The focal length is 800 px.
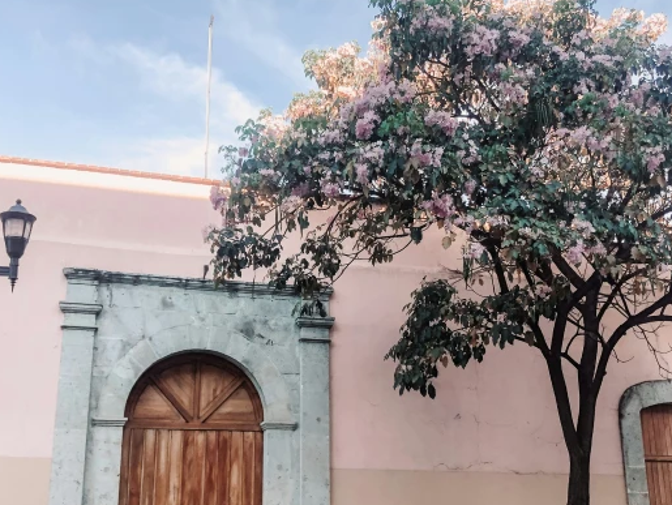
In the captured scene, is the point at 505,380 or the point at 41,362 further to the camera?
the point at 505,380

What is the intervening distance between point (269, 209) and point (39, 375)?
2574 mm

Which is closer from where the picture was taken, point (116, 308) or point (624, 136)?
point (624, 136)

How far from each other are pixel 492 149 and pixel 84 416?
4267mm

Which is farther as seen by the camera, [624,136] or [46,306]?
[46,306]

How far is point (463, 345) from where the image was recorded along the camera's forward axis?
661cm

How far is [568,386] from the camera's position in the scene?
8.72m

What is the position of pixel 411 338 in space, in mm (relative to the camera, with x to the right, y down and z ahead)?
(677, 772, 7127)

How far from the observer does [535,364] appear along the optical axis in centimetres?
867

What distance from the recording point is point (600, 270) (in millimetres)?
6014

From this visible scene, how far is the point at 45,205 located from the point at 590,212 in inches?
195

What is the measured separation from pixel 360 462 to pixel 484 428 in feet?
4.66

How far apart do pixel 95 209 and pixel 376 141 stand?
9.91 ft

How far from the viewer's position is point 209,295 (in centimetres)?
786

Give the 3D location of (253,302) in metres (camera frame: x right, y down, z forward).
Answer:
(-0.82, 0.50, 7.98)

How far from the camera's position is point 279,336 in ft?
26.1

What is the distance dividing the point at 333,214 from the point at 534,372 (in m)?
2.77

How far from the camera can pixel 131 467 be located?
7.36 metres

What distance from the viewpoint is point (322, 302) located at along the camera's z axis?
8156 millimetres

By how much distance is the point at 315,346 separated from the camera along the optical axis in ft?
26.3

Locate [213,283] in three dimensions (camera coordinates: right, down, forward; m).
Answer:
(-1.21, 0.31, 7.87)
